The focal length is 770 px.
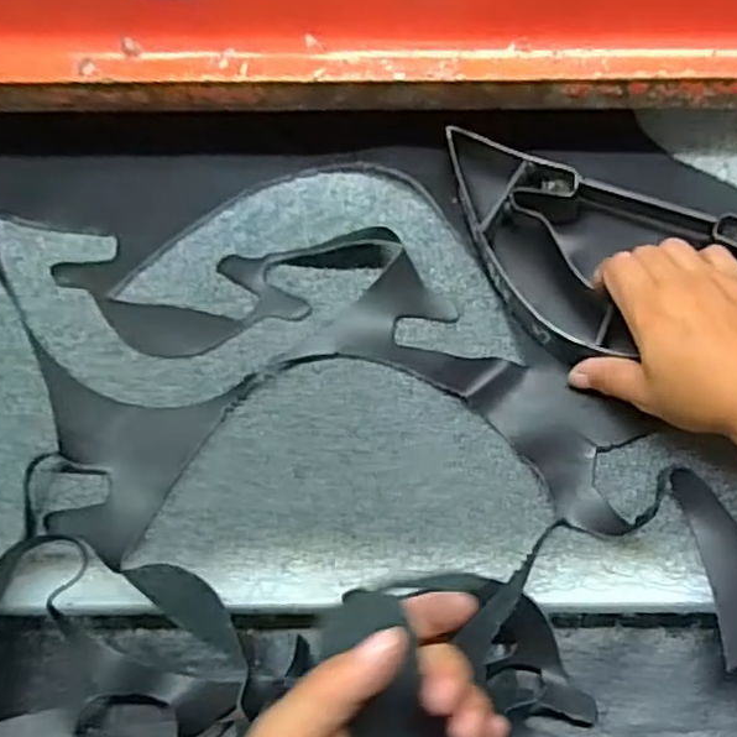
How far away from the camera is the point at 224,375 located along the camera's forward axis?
1.746 feet

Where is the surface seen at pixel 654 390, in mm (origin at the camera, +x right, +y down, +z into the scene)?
(159, 12, 404)

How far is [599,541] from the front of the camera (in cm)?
42.9

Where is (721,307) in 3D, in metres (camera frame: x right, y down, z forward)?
(0.189, -0.032, 0.390)

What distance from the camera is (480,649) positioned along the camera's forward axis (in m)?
0.42

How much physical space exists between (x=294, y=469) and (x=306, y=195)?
7.64 inches

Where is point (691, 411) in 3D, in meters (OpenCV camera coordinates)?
(0.175, 0.023, 0.390)

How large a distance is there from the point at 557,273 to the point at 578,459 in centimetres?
12.7

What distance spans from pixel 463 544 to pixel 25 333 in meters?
0.31

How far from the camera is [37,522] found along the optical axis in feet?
1.66

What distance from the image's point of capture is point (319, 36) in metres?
0.52

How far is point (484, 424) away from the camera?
0.47 m

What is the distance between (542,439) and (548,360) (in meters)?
0.06

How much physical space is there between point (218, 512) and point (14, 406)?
151 millimetres

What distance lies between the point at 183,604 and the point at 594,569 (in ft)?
0.78

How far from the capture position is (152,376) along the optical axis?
0.54 m

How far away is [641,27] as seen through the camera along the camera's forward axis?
1.616ft

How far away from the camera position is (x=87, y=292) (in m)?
0.58
